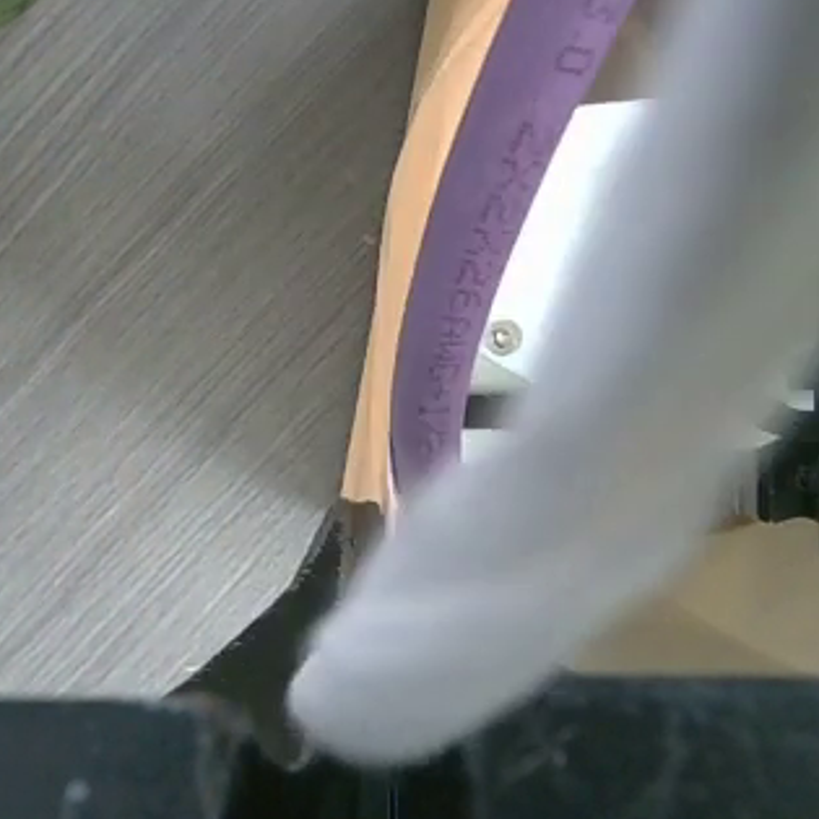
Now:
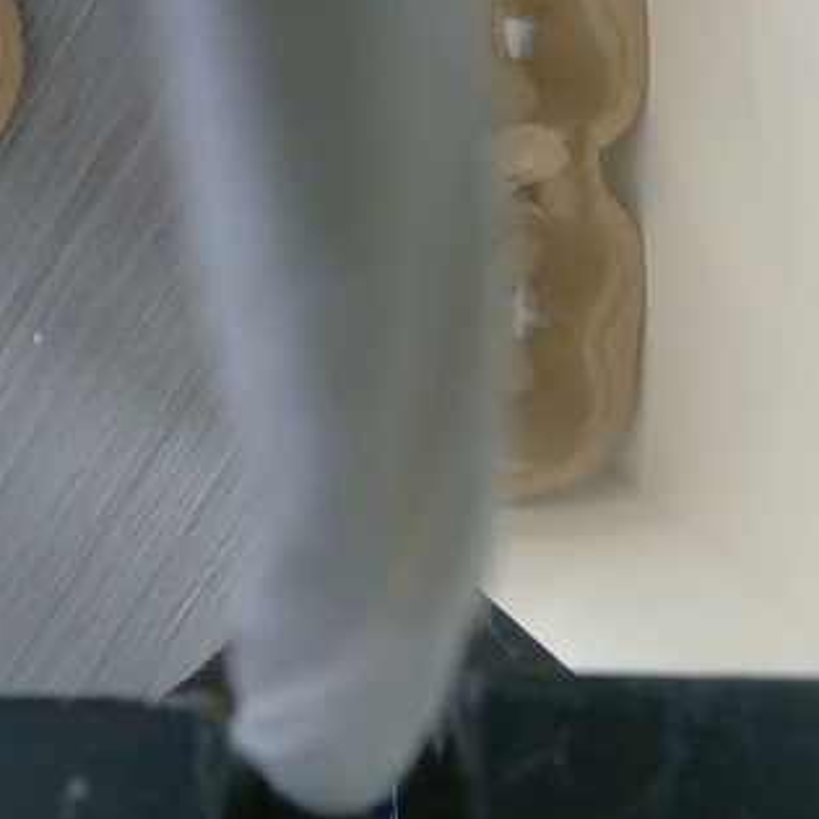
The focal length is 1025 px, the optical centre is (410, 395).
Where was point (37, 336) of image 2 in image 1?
out of view
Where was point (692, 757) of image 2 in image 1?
on the gripper
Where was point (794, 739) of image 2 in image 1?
on the gripper
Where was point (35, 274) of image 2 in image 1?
out of view
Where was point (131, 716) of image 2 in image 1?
on the gripper
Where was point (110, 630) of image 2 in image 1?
out of view
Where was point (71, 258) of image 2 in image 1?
out of view
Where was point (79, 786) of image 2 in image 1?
on the gripper
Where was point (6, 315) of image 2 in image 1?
out of view
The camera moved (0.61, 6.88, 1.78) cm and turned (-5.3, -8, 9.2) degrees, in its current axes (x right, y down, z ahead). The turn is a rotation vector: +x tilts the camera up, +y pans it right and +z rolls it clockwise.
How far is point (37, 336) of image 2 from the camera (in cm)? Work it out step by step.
Match in image 1: out of view, so can't triangulate
Depth by eye ≈ 35.9 cm
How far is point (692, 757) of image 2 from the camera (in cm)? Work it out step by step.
Match in image 1: it moves with the camera, so can't triangulate
Depth by eye ≈ 3.3 cm
